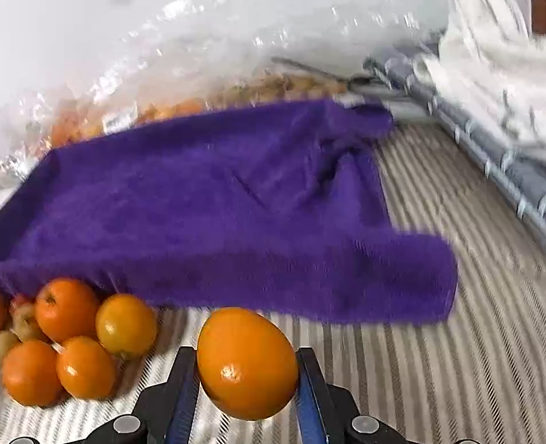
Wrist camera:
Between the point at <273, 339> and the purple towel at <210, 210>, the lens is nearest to the point at <273, 339>.
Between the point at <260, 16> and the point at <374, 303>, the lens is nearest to the point at <374, 303>.
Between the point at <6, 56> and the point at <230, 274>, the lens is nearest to the point at <230, 274>.
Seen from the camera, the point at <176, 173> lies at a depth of thirty-two centimetres.
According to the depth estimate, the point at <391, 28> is thirty-two centimetres from the camera.
